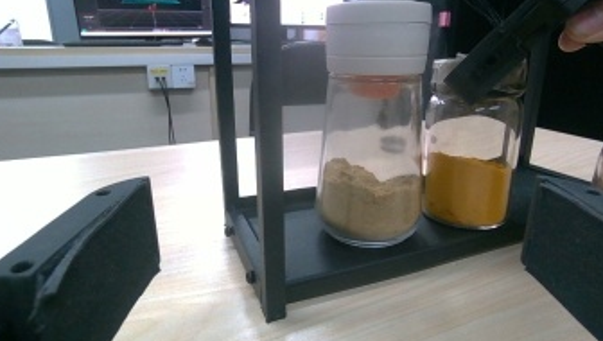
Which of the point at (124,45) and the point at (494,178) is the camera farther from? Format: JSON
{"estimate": "point at (124,45)"}
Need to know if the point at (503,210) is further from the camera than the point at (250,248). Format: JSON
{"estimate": true}
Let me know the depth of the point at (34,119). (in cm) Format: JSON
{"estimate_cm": 141.3}
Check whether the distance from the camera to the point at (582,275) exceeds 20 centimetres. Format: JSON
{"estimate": false}
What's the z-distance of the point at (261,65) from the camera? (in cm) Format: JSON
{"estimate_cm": 18.5}
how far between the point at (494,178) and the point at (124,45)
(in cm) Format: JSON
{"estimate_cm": 167.6}
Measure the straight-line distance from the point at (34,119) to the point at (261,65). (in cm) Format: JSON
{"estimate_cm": 156.0}
